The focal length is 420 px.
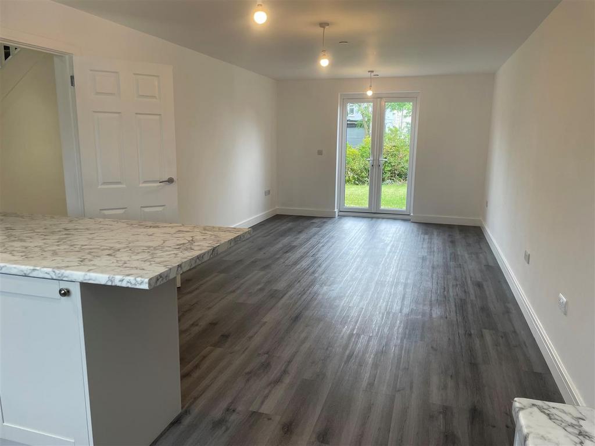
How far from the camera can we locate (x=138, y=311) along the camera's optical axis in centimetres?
184

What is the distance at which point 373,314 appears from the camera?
11.2ft

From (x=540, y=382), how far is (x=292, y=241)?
12.4 feet

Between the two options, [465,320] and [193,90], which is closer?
[465,320]

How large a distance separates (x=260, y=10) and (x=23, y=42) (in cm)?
170

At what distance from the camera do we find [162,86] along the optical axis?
12.2 ft

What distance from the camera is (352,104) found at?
24.4ft

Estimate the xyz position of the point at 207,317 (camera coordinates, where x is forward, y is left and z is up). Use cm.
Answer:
(331, 72, -75)

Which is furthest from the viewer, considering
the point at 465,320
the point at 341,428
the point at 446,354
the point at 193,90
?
the point at 193,90

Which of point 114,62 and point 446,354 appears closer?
point 446,354

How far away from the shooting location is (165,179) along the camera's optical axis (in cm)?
385

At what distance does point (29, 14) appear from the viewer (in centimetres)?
293

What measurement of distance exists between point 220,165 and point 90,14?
8.11 ft

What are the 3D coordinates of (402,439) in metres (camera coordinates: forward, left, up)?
(1.99, -0.50, -1.03)

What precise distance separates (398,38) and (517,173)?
1789 millimetres

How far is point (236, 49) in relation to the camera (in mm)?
4730

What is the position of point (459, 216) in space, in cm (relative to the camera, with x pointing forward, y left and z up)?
(704, -273, 10)

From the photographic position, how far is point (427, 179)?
7.08 m

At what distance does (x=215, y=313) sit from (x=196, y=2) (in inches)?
94.2

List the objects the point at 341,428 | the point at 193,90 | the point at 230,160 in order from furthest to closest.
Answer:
1. the point at 230,160
2. the point at 193,90
3. the point at 341,428

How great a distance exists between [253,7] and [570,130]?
7.72ft

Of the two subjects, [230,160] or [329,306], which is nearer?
[329,306]

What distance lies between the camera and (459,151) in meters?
6.83
